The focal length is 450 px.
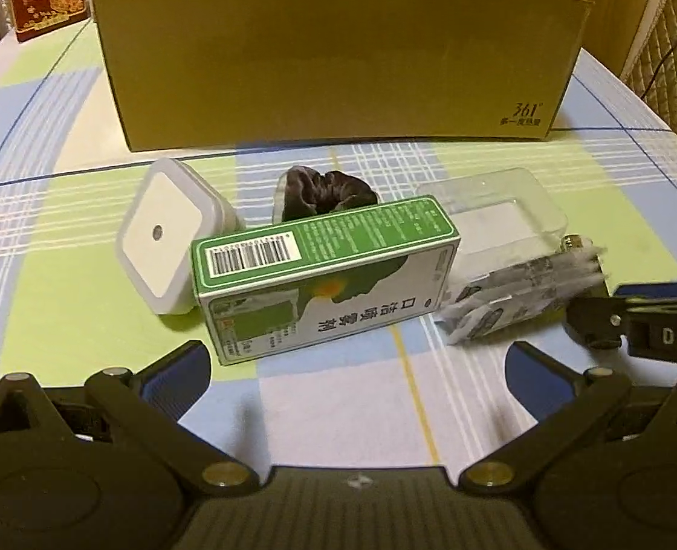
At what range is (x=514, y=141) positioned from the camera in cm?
33.6

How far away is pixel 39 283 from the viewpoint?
0.749ft

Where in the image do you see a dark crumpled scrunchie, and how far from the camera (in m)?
(323, 194), 0.244 m

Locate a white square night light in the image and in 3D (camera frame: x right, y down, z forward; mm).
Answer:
(171, 239), at (-78, -16, 202)

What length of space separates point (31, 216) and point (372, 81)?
254 mm

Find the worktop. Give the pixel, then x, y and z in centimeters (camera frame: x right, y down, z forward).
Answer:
[38, 227], at (-20.2, -2.7, 25.4)

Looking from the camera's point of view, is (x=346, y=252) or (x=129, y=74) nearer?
(x=346, y=252)

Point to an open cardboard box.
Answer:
(341,52)

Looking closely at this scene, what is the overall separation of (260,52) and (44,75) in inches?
11.93

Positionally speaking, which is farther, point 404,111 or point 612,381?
point 404,111

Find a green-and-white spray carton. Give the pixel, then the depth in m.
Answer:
(323, 275), 0.181 m

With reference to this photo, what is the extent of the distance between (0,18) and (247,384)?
1626 mm

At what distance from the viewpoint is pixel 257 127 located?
0.299 meters

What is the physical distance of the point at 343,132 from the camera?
1.023 feet

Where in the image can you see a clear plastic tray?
(498,215)

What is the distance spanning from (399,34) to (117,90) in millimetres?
189

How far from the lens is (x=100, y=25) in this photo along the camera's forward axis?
0.216 m

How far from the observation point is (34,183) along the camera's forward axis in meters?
0.279

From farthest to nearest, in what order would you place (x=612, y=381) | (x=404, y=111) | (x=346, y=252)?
(x=404, y=111)
(x=346, y=252)
(x=612, y=381)

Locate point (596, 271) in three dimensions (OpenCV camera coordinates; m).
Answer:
(0.131, 0.001, 0.204)

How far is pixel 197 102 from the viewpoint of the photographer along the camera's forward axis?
0.275 metres

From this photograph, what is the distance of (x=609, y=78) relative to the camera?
435 millimetres

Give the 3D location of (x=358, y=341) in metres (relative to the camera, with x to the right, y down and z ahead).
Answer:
(0.010, 0.033, 0.221)
